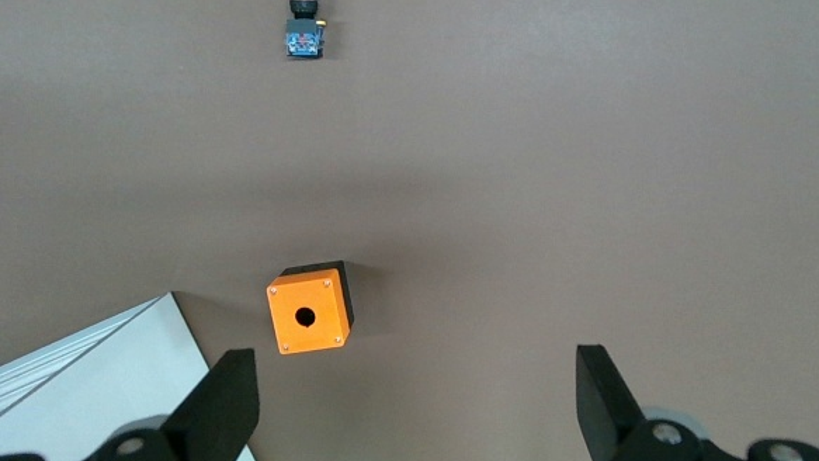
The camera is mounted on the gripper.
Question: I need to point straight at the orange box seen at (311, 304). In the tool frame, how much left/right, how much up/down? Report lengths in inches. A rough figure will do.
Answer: Left by 5 in / down by 6 in

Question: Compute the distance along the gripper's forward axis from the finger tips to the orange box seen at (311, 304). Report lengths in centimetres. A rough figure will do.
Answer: About 40 cm

